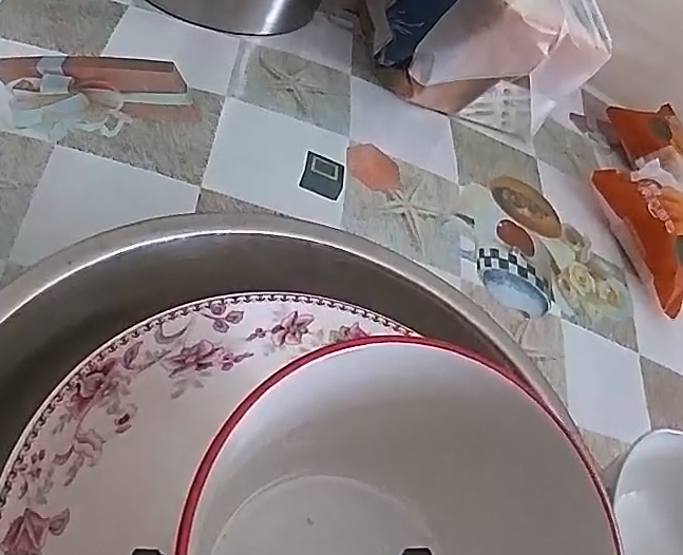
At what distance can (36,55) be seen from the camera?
0.278m

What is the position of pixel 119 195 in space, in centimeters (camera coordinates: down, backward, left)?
(-3.6, -25.5, 9.0)

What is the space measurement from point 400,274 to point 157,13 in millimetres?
222

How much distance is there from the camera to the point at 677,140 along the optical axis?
0.457 m

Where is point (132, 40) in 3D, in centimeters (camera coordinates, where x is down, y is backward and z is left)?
(-12.7, -31.0, 10.4)

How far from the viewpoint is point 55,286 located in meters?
0.162

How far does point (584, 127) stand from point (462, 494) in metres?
0.383

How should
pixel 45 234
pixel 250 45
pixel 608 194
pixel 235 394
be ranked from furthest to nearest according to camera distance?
pixel 608 194, pixel 250 45, pixel 45 234, pixel 235 394

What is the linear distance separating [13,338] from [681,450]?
26.9 centimetres

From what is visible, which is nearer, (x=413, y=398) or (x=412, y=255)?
(x=413, y=398)

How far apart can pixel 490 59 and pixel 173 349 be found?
0.794ft

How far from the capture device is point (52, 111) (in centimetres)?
26.2

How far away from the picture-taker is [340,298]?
0.682ft

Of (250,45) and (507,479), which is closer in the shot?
(507,479)

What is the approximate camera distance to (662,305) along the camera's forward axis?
0.372 meters

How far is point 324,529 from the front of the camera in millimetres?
175

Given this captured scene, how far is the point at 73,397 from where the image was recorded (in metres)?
0.150

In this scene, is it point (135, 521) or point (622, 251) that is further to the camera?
point (622, 251)

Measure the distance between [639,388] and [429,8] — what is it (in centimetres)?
23.7

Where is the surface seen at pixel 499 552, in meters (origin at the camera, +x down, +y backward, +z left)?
(0.073, -0.163, -0.045)

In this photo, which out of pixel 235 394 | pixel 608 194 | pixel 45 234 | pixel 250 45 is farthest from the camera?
pixel 608 194

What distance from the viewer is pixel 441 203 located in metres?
0.338
